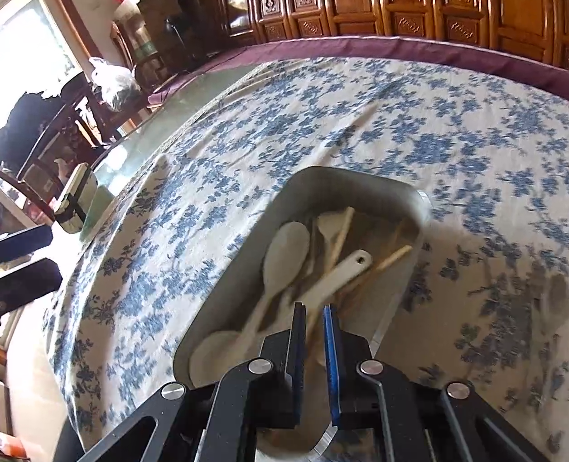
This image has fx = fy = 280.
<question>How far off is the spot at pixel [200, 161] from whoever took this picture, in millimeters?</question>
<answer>413</answer>
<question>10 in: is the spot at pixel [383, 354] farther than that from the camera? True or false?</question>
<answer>False</answer>
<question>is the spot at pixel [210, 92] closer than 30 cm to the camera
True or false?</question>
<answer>False</answer>
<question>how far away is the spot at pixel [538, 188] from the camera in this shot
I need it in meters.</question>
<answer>0.202</answer>
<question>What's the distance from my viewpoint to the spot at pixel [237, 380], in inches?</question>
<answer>2.9</answer>
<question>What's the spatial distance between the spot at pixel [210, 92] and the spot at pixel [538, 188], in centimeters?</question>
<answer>69.6</answer>
